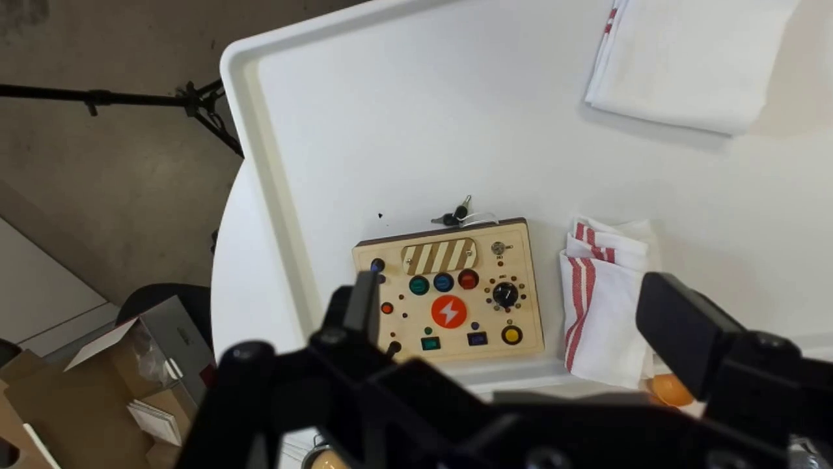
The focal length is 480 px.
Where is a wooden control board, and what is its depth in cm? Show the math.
Location: (419, 307)
Edges: (439, 230), (457, 359)
Apparent size = √((457 - 439)² + (359 - 230)²) = 130 px
Actual size ≈ 15.3 cm
Depth = focal length · actual size / apparent size = 480 · 15.3 / 130 = 56.5 cm
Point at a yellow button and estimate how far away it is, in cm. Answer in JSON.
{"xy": [513, 335], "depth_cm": 53.1}
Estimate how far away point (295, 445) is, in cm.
66.7
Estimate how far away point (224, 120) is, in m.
1.45
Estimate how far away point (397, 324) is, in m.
0.55
